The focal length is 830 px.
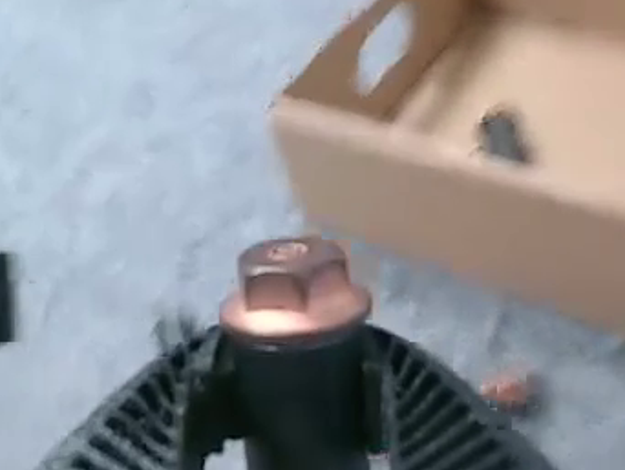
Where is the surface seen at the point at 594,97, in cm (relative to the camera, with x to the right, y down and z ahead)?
(12.9, -6.3, 37.5)

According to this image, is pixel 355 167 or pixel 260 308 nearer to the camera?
pixel 260 308

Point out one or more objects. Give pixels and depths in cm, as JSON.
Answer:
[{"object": "copper bolt", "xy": [293, 284], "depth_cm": 11.2}, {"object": "black sleeve", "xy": [302, 445], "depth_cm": 12.0}]

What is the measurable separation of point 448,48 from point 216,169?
5.32 inches

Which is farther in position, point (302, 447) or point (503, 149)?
point (503, 149)

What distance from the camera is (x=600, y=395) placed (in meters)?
0.28

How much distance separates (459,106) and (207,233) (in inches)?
5.23

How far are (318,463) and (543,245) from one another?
0.18m

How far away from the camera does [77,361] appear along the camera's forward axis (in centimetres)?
33.9

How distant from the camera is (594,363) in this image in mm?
291

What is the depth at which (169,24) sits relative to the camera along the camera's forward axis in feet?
1.67

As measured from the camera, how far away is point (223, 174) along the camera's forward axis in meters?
0.40

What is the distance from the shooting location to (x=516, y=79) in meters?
0.40

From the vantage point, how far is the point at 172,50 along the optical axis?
0.49 m

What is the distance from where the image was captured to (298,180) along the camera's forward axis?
34.5cm

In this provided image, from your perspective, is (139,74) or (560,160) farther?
(139,74)

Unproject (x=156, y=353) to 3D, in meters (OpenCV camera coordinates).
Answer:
(-0.062, 0.047, 0.332)
